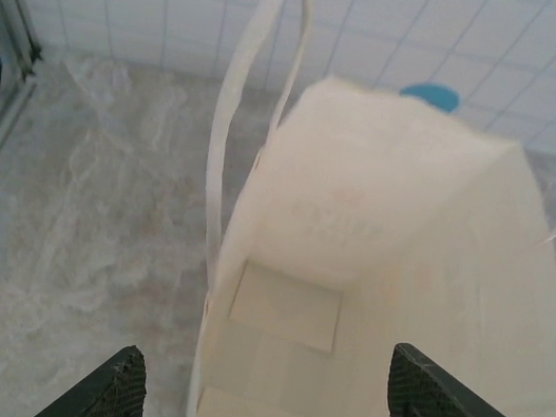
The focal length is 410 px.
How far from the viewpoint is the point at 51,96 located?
50.8 cm

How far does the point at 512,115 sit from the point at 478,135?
450 millimetres

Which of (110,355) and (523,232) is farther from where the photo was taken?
(110,355)

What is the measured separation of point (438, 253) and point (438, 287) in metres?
0.023

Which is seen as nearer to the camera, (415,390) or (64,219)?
(415,390)

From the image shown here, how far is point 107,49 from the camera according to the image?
1.878 ft

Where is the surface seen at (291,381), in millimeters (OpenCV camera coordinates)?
(13, 168, 396)

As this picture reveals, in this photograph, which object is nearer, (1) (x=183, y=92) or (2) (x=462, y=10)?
(2) (x=462, y=10)

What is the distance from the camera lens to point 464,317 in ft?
0.818

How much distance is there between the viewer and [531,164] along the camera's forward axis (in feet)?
2.064

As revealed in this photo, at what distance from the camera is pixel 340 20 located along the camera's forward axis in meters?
0.515

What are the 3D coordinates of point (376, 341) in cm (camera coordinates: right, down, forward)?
(8.3, 11.3, 34.9)

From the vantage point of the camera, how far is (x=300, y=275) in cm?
44.6

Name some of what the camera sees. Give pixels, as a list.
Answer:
- bag (379, 223)

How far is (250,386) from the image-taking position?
1.264 ft

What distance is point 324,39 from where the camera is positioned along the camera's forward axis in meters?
0.538

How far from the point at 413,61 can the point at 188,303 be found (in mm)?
419

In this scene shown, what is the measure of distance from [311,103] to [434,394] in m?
0.190
